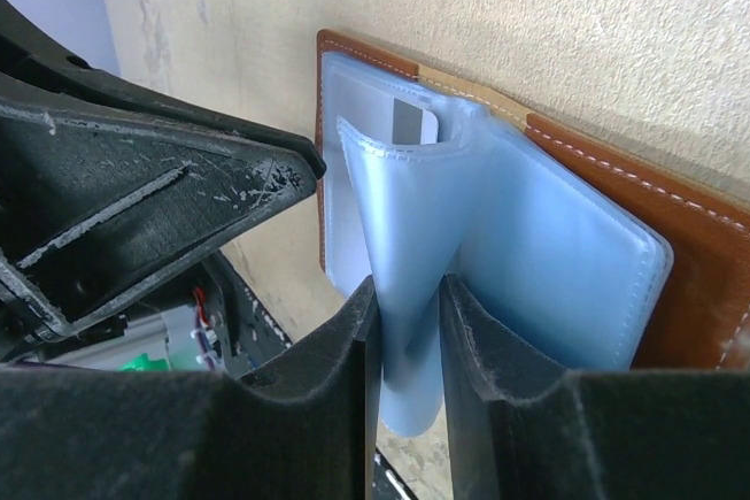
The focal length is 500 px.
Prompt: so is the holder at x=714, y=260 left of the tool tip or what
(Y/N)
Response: N

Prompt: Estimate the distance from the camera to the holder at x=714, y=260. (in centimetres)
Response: 8.7 cm

